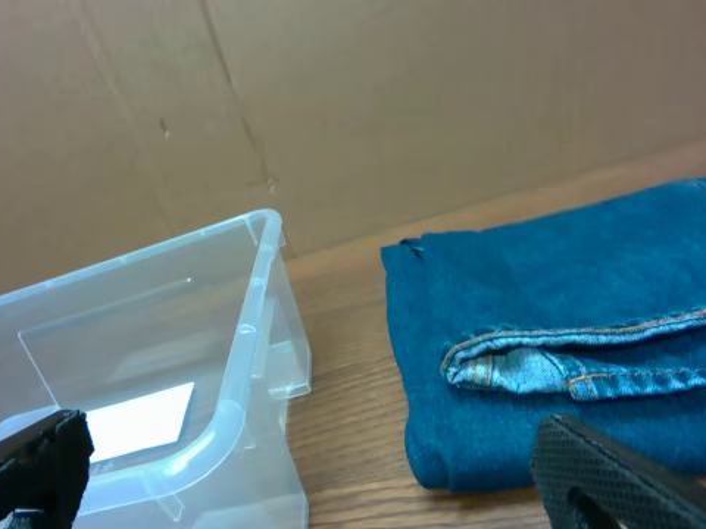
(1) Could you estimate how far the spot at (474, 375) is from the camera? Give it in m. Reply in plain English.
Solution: Seen from the camera, the spot at (474, 375) lies at a depth of 0.277 metres.
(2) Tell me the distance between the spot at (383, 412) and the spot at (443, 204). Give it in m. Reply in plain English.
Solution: The vector from the spot at (383, 412) to the spot at (443, 204) has a length of 0.346 metres.
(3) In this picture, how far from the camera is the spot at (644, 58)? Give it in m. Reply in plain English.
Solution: In camera coordinates, the spot at (644, 58) has a depth of 0.560 metres.
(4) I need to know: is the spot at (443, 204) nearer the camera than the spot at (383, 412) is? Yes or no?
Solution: no
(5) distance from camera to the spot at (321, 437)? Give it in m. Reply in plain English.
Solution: Looking through the camera, the spot at (321, 437) is about 0.347 metres away.
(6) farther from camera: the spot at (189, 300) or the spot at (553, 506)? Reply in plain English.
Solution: Of the spot at (189, 300) and the spot at (553, 506), the more remote from the camera is the spot at (189, 300).
